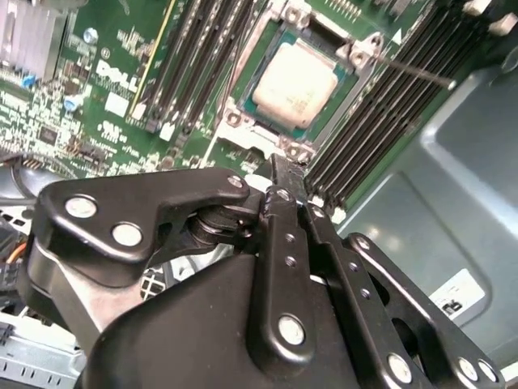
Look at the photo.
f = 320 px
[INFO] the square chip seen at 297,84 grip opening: 0.043 meters
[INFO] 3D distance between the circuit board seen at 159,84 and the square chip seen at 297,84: 0.087 meters
